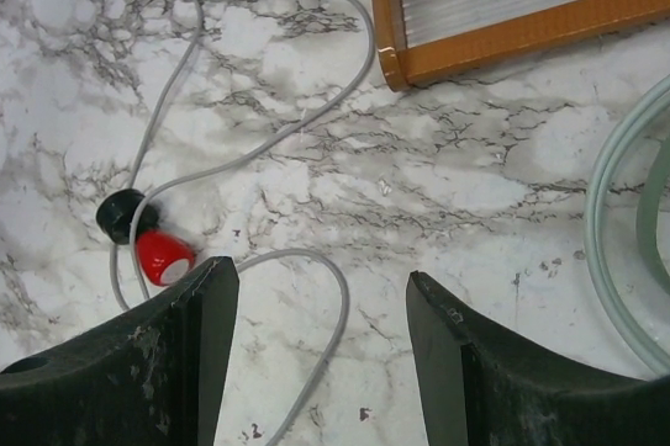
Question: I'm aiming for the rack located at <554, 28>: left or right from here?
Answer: right

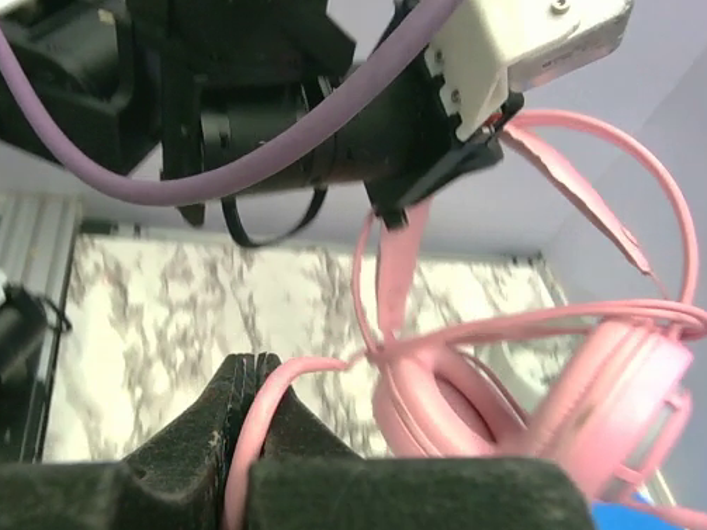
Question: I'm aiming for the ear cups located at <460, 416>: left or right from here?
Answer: right

